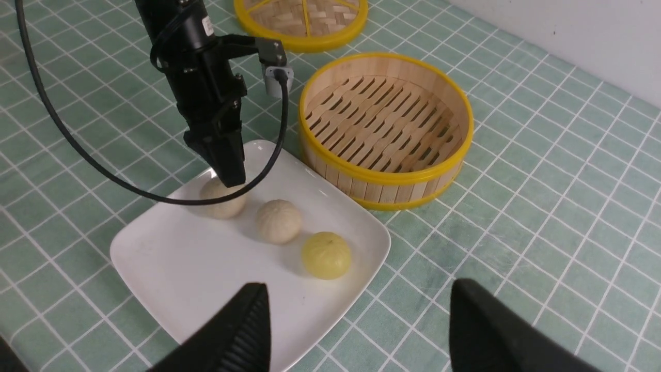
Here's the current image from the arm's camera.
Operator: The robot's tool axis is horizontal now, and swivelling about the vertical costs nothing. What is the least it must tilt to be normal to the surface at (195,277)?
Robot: 90 deg
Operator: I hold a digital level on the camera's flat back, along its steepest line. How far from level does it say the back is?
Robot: 38 deg
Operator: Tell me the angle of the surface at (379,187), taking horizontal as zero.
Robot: 90 deg
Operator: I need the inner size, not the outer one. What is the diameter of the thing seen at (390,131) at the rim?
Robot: 216 mm
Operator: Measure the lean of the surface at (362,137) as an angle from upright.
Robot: 90 deg
